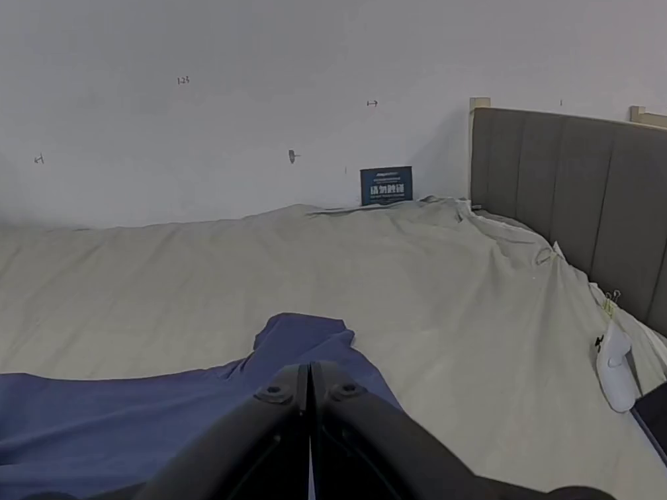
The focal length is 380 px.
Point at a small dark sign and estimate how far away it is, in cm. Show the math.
Location: (379, 183)
Edges: (361, 187), (412, 184)
Span in pixels = √((412 − 361)² + (187 − 184)²) = 51 px
Physical span ≈ 17.6 cm
Distance = focal length × physical span / span in pixels = 380 × 17.6 / 51 = 131.1 cm
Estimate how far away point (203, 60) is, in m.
1.12
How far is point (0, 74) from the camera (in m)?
1.08
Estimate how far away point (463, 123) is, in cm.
120.2
